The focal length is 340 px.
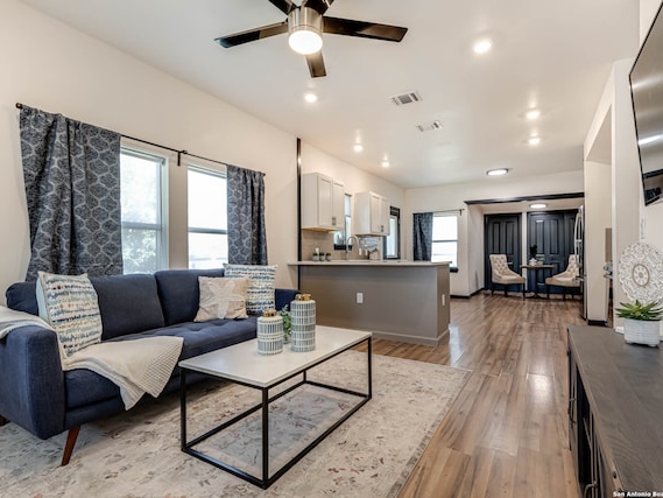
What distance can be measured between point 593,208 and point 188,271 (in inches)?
207

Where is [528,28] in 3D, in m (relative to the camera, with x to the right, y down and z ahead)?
(1.44, -1.61, 2.43)

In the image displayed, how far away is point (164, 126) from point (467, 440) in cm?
347

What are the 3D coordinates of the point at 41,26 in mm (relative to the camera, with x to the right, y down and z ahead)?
(-2040, -1569, 2441)

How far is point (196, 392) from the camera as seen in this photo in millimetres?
2637

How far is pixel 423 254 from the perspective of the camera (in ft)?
26.1

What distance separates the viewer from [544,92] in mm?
3386

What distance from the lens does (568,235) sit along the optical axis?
7.87 metres

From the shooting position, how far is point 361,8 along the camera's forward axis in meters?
2.32

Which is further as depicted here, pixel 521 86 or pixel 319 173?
pixel 319 173

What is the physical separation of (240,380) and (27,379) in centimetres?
100

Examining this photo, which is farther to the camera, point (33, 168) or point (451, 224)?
point (451, 224)

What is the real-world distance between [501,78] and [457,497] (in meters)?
3.33

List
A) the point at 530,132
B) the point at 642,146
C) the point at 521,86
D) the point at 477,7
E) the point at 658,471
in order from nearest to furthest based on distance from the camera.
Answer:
1. the point at 658,471
2. the point at 642,146
3. the point at 477,7
4. the point at 521,86
5. the point at 530,132

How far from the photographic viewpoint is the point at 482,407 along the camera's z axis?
90.1 inches

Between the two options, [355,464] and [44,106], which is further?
[44,106]

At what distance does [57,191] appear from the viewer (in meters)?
2.41

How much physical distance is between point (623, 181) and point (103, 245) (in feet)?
14.2

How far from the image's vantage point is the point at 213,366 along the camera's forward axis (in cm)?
178

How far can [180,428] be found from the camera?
81.6 inches

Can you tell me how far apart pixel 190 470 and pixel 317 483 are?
2.08 ft

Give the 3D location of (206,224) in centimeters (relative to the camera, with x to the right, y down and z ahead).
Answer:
(-135, -27, 373)

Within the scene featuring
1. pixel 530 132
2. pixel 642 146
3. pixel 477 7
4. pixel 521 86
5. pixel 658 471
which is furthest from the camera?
pixel 530 132
